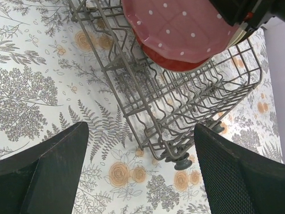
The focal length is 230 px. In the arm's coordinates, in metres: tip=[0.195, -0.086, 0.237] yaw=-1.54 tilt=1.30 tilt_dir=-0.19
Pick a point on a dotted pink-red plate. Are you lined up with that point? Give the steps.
Dotted pink-red plate: pixel (177, 9)
Going straight down, the gripper lands at: (42, 155)
Error right in the picture ≈ 0.111 m
Error up in the picture ≈ 0.201 m
Picture right, in the arm's axes = (cos(yaw), sin(yaw)) = (cos(-1.54), sin(-1.54)) = (0.031, -1.000)
Picture up, in the arm's axes = (-sin(yaw), cos(yaw)) = (1.000, 0.031)
Move = error right × picture right + error up × picture up = 0.111 × (0.031, -1.000) + 0.201 × (1.000, 0.031) = (0.204, -0.105) m
New position = tip + move = (0.195, -0.086) + (0.204, -0.105) = (0.399, -0.191) m
Length of the move = √(0.204² + (-0.105)²) = 0.229 m
Lined up (within 0.02 m)? 0.229 ≥ 0.02, so no
